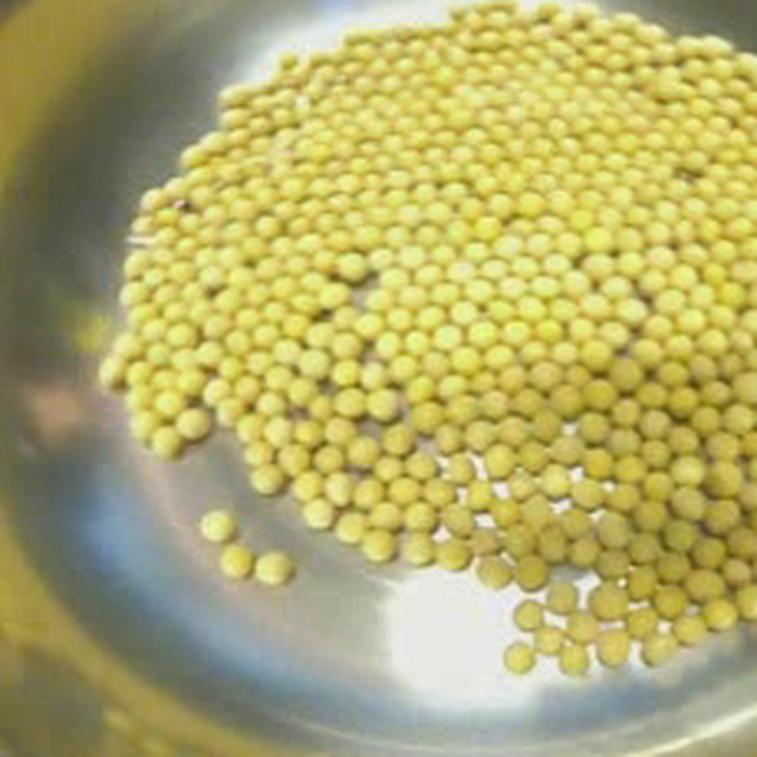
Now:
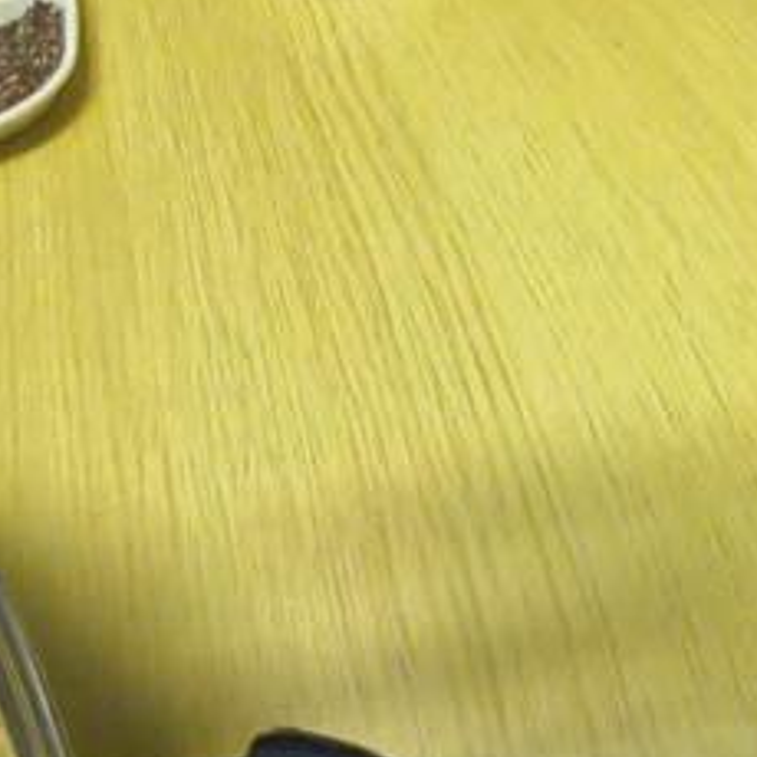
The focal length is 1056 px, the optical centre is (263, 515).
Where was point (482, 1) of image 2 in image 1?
out of view
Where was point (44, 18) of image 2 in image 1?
out of view
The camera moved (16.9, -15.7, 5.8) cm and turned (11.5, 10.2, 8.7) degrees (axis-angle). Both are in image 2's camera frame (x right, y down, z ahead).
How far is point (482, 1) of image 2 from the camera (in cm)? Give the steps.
In image 1: out of view, so can't triangulate
Depth ≈ 31.0 cm
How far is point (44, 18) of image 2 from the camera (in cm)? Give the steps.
In image 1: out of view, so can't triangulate
Depth ≈ 33.7 cm
